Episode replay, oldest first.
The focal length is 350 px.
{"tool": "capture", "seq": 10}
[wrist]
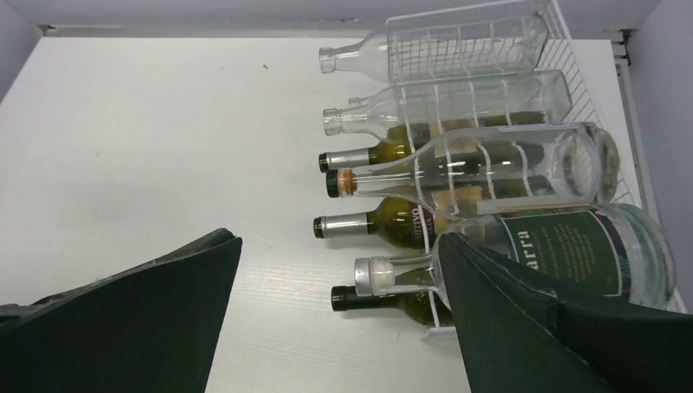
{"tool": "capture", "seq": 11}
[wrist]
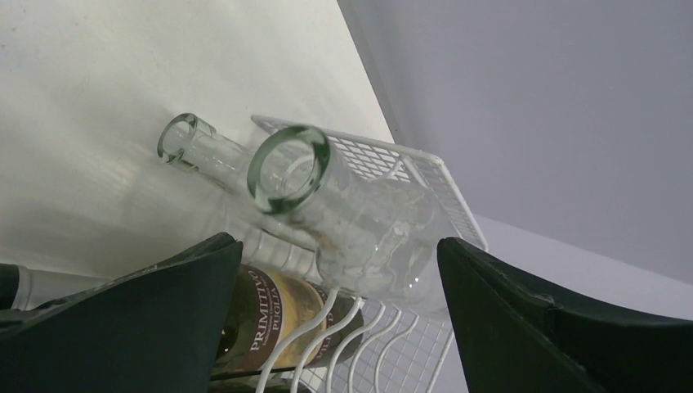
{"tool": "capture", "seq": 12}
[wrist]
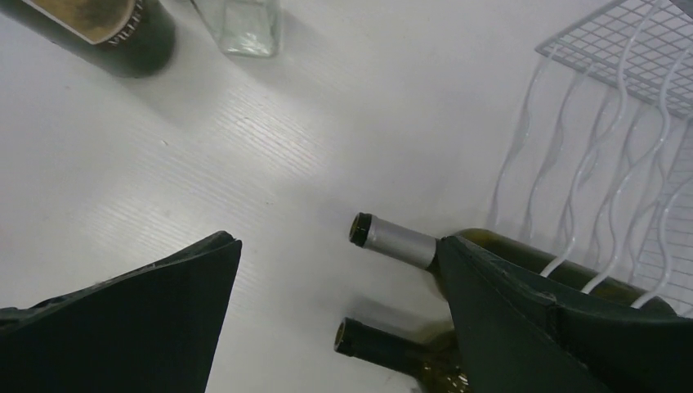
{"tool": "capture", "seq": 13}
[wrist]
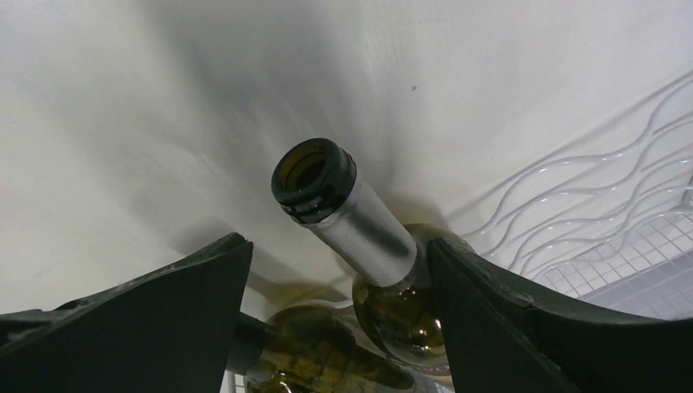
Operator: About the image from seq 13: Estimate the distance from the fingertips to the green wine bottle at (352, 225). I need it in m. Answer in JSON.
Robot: {"estimate_m": 0.030}
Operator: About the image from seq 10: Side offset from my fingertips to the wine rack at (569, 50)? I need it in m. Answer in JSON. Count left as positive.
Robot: {"left_m": -0.253}
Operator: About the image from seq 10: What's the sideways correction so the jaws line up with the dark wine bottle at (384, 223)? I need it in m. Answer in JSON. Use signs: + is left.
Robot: {"left_m": -0.051}
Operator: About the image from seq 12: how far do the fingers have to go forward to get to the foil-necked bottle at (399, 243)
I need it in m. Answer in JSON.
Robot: {"estimate_m": 0.073}
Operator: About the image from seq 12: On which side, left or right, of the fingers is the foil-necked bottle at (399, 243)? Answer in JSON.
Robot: {"estimate": "right"}
